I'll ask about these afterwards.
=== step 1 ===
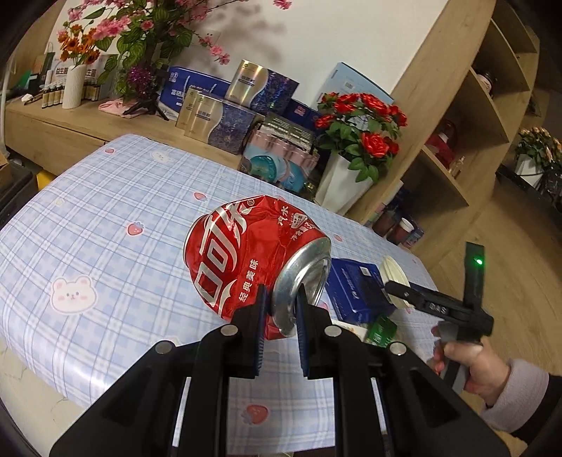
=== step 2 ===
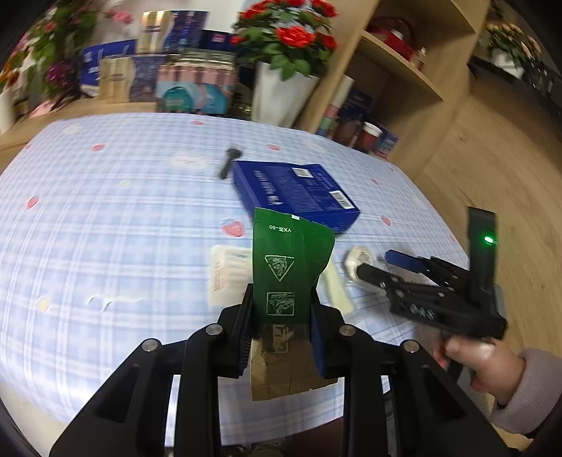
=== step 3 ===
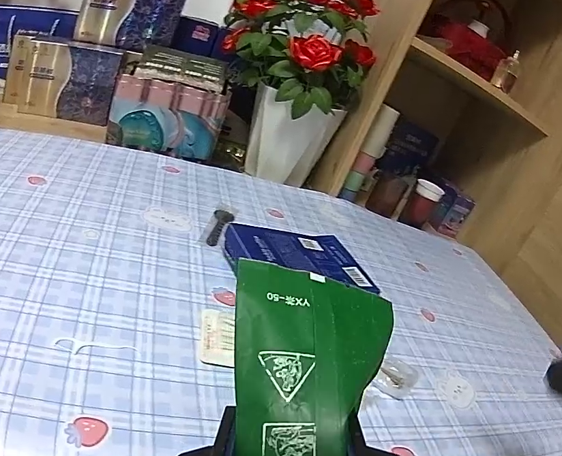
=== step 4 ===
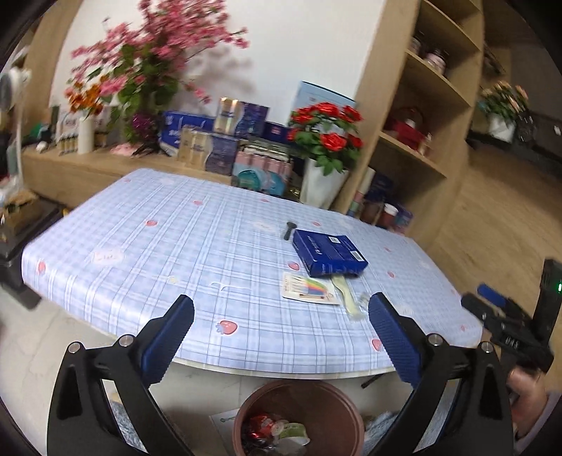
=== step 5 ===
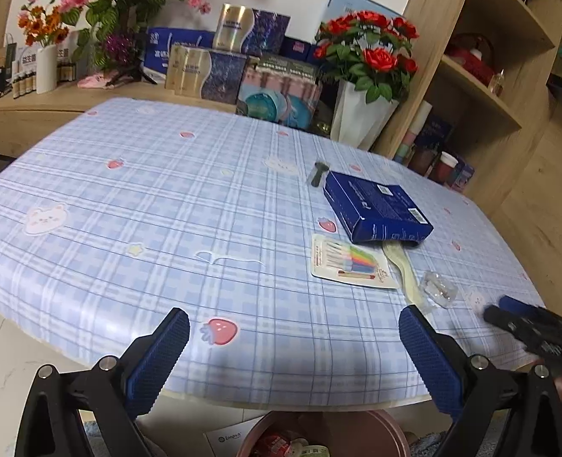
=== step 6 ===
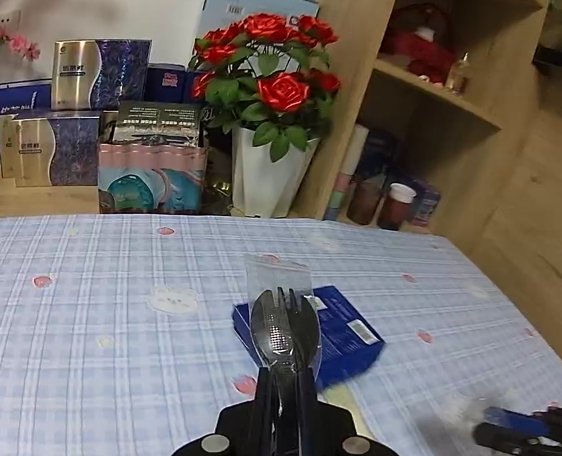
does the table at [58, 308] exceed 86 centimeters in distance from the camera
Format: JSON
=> {"value": false}
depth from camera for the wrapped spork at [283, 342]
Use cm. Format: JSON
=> {"value_cm": 12.9}
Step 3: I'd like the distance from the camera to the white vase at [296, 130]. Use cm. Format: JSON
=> {"value_cm": 75.7}
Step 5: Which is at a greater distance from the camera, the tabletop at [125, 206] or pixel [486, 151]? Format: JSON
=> {"value": "pixel [486, 151]"}
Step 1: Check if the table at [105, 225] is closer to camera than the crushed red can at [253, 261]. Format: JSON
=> {"value": false}
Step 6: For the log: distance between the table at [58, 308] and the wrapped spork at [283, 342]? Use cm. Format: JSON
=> {"value_cm": 36.3}
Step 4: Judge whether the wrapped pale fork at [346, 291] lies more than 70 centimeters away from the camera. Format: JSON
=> {"value": false}
